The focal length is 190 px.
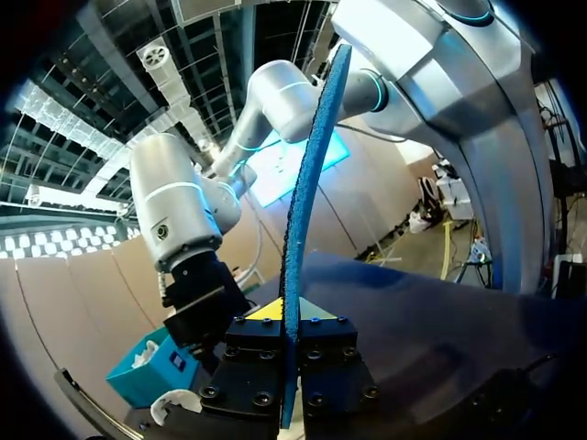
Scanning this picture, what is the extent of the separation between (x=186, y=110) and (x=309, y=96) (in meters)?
4.719

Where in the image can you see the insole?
[306,183]

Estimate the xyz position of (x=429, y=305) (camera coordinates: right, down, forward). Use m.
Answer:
(0.238, 0.140, 0.252)

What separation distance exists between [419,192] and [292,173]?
6.748 ft

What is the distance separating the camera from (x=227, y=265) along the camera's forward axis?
229.6cm

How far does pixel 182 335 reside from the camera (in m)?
0.119

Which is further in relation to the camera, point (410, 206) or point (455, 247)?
point (410, 206)

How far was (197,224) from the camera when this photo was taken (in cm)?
19.2

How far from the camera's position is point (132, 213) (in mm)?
5264

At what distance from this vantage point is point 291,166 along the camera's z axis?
6.126 ft

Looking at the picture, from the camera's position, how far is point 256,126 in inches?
16.26

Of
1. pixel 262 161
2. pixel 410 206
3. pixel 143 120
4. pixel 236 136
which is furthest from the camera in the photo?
pixel 143 120

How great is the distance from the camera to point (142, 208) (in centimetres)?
17.8

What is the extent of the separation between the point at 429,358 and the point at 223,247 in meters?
2.361

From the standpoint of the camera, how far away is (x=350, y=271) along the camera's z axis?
576mm

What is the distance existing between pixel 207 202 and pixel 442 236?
2154 mm

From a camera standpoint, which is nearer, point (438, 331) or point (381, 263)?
point (438, 331)

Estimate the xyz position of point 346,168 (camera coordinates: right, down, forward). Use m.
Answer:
(0.667, -0.694, 2.254)
